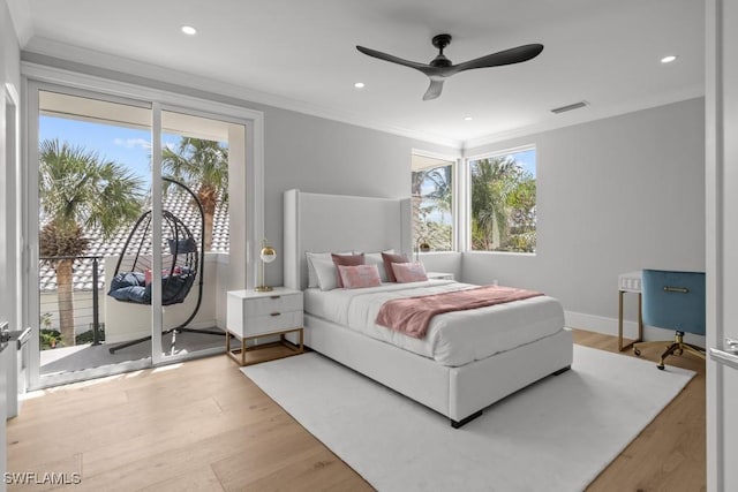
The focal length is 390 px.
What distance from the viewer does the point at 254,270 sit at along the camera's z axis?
411 cm

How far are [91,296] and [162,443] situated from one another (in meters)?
1.80

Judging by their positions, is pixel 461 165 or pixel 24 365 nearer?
pixel 24 365

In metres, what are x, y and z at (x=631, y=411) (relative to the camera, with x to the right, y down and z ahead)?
(1.77, 1.12, 2.63)

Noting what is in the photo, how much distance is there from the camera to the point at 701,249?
12.8 ft

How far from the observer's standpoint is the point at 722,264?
2.97 feet

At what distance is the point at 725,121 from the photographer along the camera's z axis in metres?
0.89

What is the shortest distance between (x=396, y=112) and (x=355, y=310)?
2626 millimetres

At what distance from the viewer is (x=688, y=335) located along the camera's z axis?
4004mm

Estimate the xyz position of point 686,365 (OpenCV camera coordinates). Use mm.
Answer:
(2846, 1074, 3492)

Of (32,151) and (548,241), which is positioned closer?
(32,151)

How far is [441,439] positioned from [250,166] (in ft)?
10.4

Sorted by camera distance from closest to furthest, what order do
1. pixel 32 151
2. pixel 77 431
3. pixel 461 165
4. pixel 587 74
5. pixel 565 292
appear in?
pixel 77 431
pixel 32 151
pixel 587 74
pixel 565 292
pixel 461 165

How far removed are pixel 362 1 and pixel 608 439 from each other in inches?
121

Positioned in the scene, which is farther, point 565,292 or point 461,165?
point 461,165

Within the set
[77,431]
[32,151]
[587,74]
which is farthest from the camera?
[587,74]

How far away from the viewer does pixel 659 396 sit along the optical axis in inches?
112

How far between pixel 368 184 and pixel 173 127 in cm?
235

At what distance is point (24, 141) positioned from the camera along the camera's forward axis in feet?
9.54

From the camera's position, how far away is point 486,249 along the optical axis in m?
6.12

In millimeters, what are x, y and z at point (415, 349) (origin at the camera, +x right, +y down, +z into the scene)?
(327, 726, 2727)

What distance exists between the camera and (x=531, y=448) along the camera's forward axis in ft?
7.19

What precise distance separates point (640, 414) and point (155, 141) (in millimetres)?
4387
